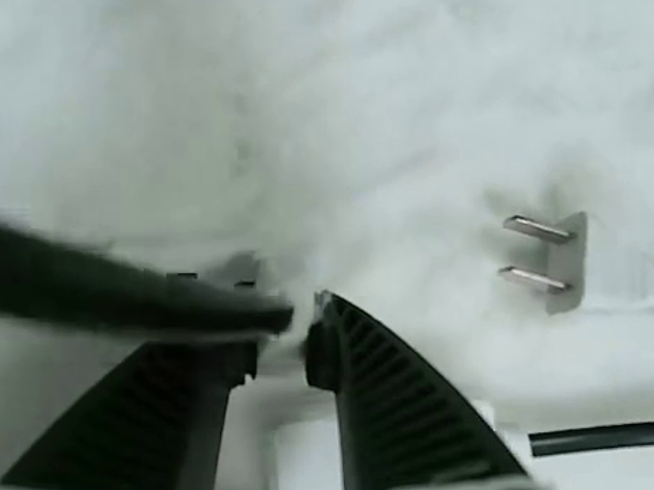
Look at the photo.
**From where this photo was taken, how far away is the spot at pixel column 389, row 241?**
The spot at pixel column 389, row 241 sits about 15.6 cm away.

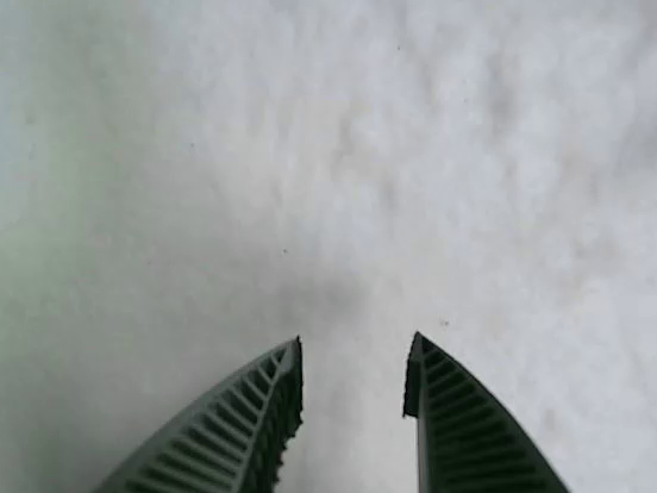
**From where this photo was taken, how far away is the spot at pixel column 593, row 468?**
The spot at pixel column 593, row 468 sits about 14.0 cm away.

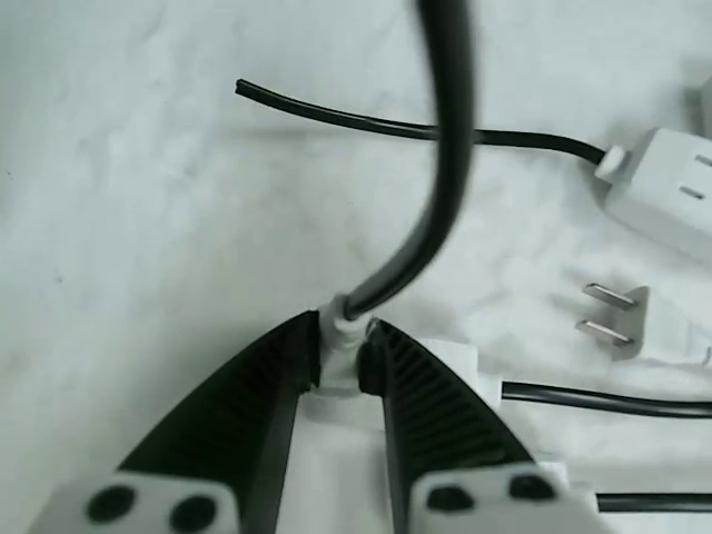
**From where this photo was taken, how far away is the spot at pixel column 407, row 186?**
The spot at pixel column 407, row 186 sits about 18.0 cm away.

